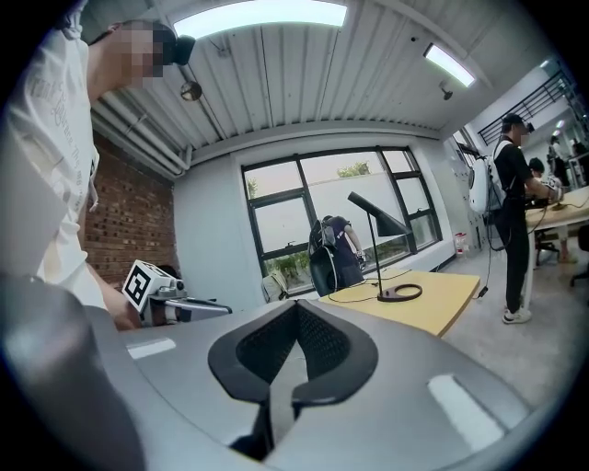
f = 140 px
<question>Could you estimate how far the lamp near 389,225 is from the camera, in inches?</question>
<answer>20.4</answer>
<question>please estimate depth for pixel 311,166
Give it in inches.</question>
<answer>88.1</answer>
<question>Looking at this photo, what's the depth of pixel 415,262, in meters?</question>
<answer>1.755</answer>
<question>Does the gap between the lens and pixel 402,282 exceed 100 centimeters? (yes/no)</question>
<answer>no</answer>
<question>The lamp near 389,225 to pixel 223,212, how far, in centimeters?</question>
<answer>187.9</answer>
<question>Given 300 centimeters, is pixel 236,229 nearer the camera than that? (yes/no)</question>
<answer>yes</answer>
